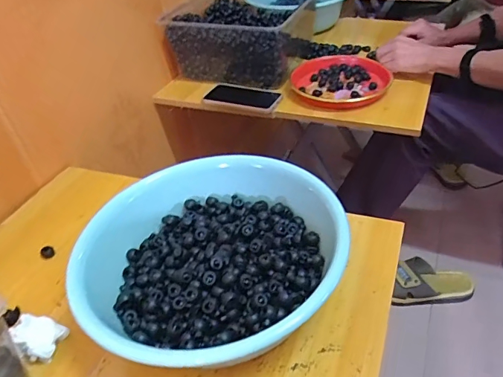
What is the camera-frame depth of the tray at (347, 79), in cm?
92.2
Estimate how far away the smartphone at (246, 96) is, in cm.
90.2
